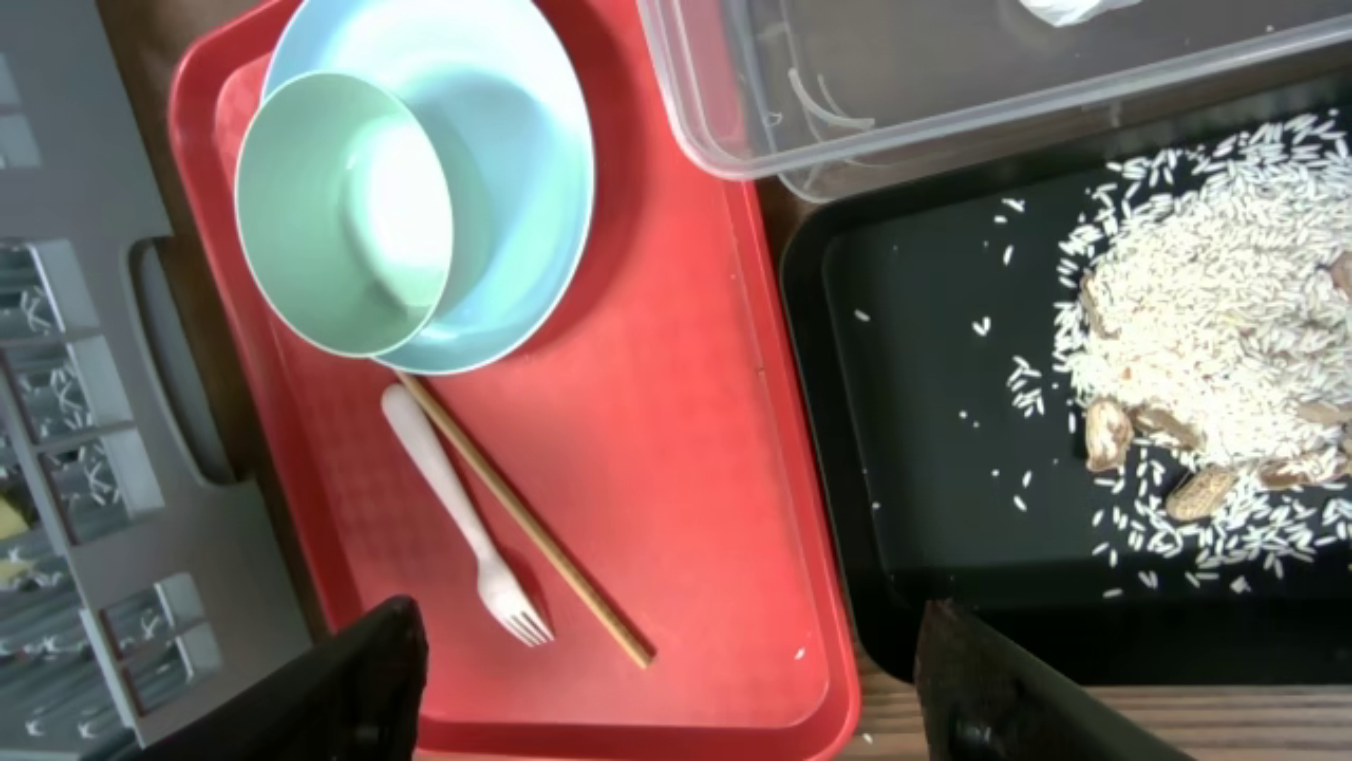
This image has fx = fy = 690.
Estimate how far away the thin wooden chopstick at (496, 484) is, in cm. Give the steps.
Real size ≈ 19.2 cm
Edge pixels: (401, 372), (647, 663)
Size in pixels = √((647 - 401)² + (663 - 372)²) = 381 px
Depth = focal length · real size / size in pixels = 690 · 19.2 / 381 = 34.8 cm
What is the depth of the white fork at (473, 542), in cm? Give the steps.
Real size ≈ 15.5 cm
Edge pixels: (386, 391), (533, 645)
Size in pixels = √((533 - 386)² + (645 - 391)²) = 293 px
Depth = focal length · real size / size in pixels = 690 · 15.5 / 293 = 36.5 cm
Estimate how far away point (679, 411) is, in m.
0.31
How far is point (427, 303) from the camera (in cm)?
33.9
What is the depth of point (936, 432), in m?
0.27
